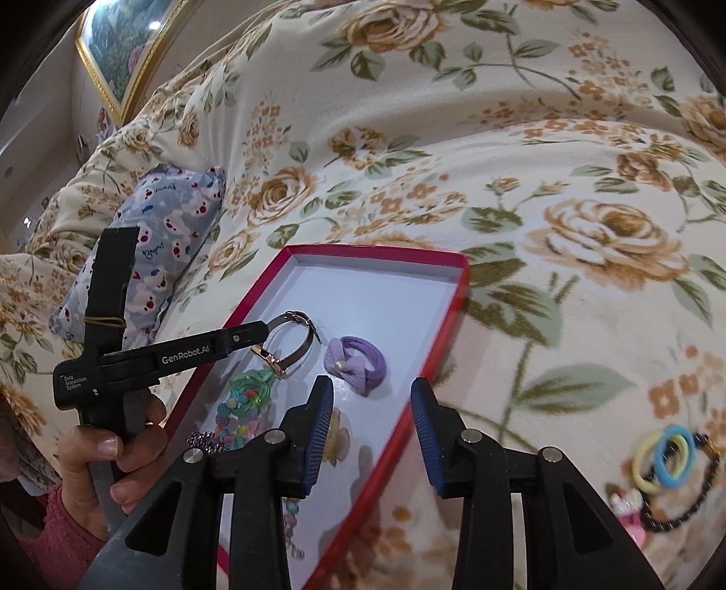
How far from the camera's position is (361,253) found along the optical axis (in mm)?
264

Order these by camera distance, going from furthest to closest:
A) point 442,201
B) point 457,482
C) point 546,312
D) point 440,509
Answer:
point 442,201, point 546,312, point 440,509, point 457,482

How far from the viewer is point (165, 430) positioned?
21.6cm

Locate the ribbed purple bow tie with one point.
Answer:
[359,363]

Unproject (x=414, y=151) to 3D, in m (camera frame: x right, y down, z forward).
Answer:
(0.076, -0.259, 0.398)

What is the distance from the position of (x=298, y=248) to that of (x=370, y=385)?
18.8cm

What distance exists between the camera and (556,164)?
247mm

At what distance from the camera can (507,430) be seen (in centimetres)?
13.7

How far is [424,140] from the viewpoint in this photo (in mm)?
389

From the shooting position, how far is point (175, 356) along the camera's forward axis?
135 mm

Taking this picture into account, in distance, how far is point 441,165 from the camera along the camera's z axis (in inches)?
13.45

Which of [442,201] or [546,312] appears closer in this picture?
[546,312]

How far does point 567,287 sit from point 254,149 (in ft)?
1.99

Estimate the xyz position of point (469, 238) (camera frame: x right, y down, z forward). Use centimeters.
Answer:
(9.6, -6.9, 24.7)

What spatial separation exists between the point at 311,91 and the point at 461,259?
1.431ft

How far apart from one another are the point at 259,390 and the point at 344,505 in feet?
0.41

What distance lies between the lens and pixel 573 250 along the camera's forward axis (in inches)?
7.17

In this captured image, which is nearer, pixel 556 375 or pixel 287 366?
pixel 556 375
